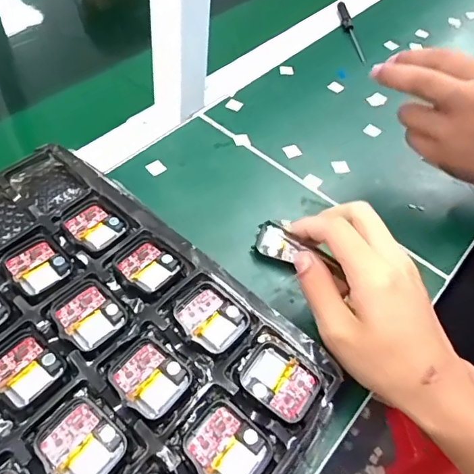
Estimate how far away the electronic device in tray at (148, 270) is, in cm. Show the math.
Opposite edges: (129, 283), (165, 251)
Actual size ≈ 3.3 cm
Apparent size = √((165 - 129)² + (283 - 251)²) = 48 px
Focal length ≈ 470 px
Depth = focal length · actual size / apparent size = 470 · 3.3 / 48 = 32.3 cm
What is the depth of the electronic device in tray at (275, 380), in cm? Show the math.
Opposite edges: (250, 358), (310, 407)
Actual size ≈ 4.6 cm
Apparent size = √((310 - 250)² + (407 - 358)²) = 77 px
Depth = focal length · actual size / apparent size = 470 · 4.6 / 77 = 28.1 cm
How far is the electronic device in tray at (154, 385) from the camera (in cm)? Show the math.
Opposite edges: (125, 355), (174, 404)
Actual size ≈ 4.1 cm
Apparent size = √((174 - 125)² + (404 - 355)²) = 69 px
Depth = focal length · actual size / apparent size = 470 · 4.1 / 69 = 27.9 cm
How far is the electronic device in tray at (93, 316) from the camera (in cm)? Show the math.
Opposite edges: (62, 336), (113, 296)
Actual size ≈ 4.1 cm
Apparent size = √((113 - 62)² + (336 - 296)²) = 65 px
Depth = focal length · actual size / apparent size = 470 · 4.1 / 65 = 29.6 cm
